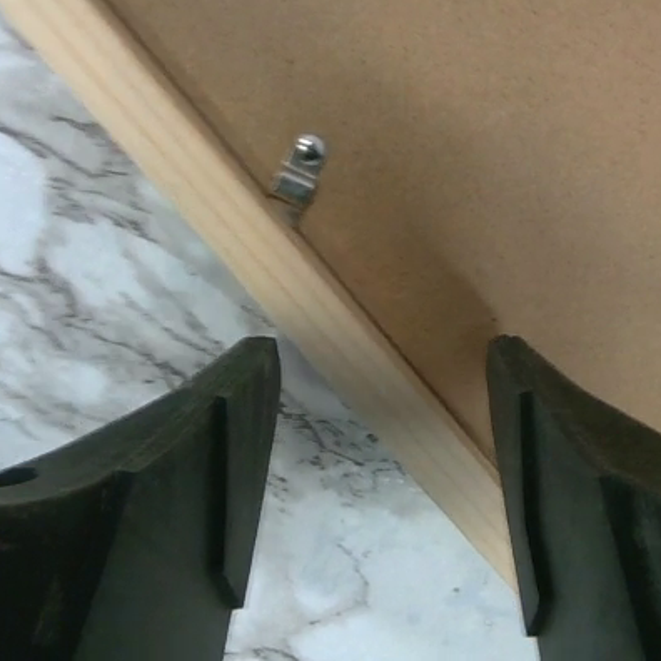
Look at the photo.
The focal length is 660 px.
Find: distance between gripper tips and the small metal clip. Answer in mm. about 43 mm
